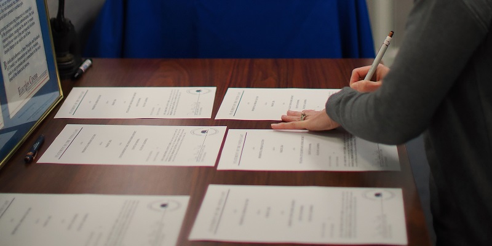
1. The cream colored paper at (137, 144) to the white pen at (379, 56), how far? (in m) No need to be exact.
Around 0.4 m
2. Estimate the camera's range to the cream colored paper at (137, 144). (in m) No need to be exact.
Around 1.3 m
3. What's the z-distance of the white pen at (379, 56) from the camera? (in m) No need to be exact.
Around 1.4 m
